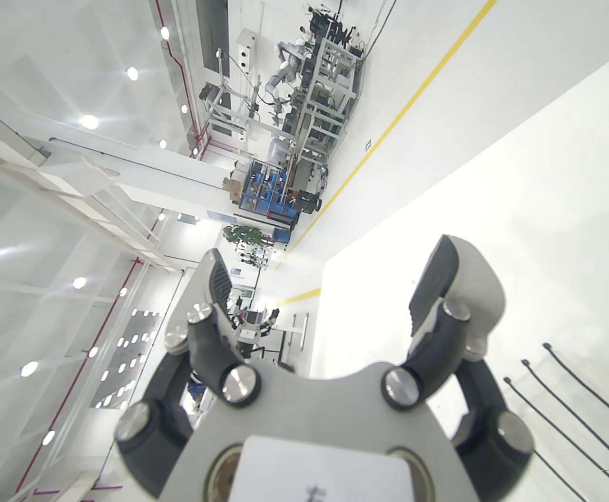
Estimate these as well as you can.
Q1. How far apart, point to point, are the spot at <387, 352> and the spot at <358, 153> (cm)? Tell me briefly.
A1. Approximately 288.2 cm.

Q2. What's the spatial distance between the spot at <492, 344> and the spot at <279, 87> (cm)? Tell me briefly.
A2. It comes to 457.1 cm.

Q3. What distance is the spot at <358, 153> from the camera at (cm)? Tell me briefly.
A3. 293.2 cm or so.

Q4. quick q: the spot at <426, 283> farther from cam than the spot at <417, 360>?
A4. yes

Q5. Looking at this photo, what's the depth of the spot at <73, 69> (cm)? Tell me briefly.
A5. The spot at <73, 69> sits about 362.3 cm away.

